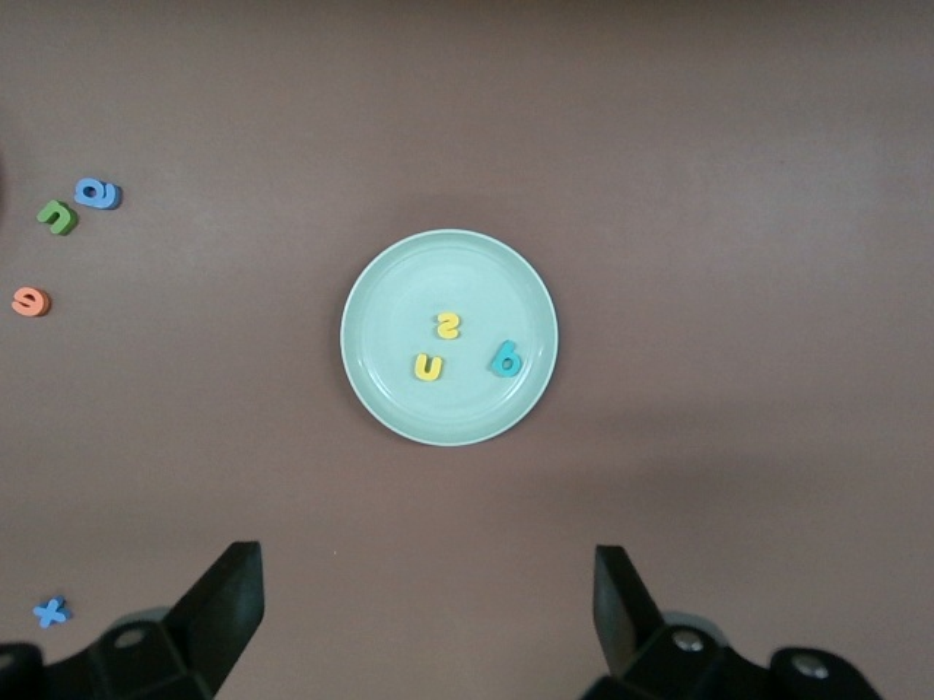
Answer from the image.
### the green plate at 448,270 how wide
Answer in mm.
197

